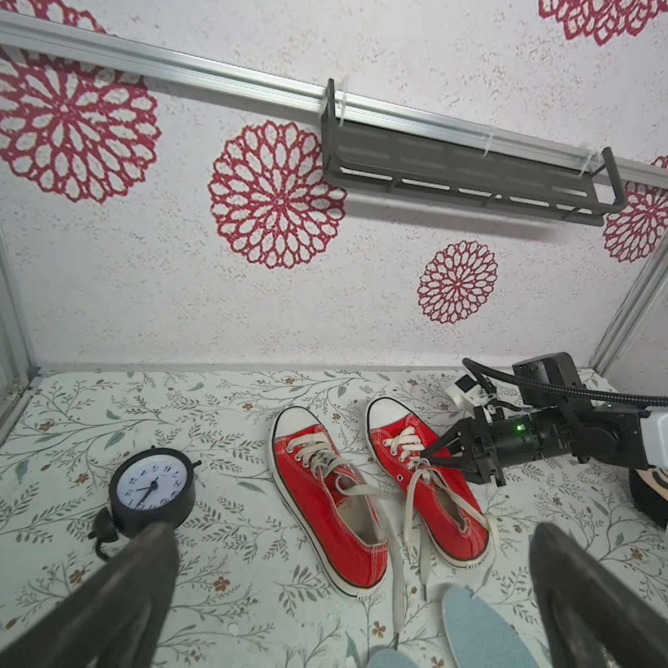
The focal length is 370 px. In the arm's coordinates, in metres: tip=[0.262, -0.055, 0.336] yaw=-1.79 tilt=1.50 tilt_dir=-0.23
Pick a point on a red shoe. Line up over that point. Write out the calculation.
Red shoe: at (325, 492)
Going straight down, the gripper lands: below the image
Error right in the image ~ 0.013 m
Error up in the image ~ 0.225 m
Image right, in the arm's axes = (cos(yaw), sin(yaw)) = (cos(-1.79), sin(-1.79)) = (-0.217, -0.976)
Image up, in the arm's axes = (-sin(yaw), cos(yaw)) = (0.976, -0.217)
Move = error right * image right + error up * image up = 0.013 * (-0.217, -0.976) + 0.225 * (0.976, -0.217) = (0.217, -0.062) m
Target = tip + move = (0.262, -0.055) + (0.217, -0.062) = (0.479, -0.117) m
Distance to move = sqrt(0.217**2 + (-0.062)**2) = 0.226 m
Lined up already (within 0.02 m)? 0.226 >= 0.02, so no
